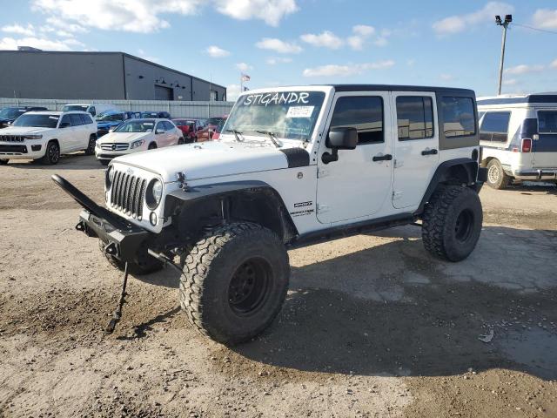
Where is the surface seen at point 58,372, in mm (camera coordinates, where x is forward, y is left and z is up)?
(2975, 1531, -1137)

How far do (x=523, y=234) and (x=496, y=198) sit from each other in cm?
313

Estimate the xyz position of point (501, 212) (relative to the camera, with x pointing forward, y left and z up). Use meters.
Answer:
(8.17, -4.27, -0.07)

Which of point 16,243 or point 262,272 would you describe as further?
point 16,243

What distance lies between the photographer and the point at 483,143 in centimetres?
1095

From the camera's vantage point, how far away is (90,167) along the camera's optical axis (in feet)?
44.0

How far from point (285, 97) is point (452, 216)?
7.93 ft

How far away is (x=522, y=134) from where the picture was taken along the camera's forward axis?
379 inches

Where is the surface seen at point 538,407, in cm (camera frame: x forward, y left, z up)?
(270, -165, -126)

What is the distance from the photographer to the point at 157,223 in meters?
3.20

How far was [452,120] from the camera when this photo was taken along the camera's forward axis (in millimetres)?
5266

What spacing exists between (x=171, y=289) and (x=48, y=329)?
3.83ft

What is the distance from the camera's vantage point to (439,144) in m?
5.04

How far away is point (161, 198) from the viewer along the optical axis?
3158mm

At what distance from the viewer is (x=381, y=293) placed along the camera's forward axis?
14.5ft

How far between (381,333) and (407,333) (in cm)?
22

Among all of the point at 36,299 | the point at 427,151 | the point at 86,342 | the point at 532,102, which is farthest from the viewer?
the point at 532,102

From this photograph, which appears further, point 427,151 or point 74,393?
point 427,151

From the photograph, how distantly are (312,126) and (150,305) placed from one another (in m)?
2.26

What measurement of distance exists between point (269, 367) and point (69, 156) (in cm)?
1596

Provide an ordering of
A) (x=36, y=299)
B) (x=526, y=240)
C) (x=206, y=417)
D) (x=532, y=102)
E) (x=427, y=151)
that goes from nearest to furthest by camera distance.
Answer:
(x=206, y=417)
(x=36, y=299)
(x=427, y=151)
(x=526, y=240)
(x=532, y=102)

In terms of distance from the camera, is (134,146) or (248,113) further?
(134,146)

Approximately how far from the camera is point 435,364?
125 inches
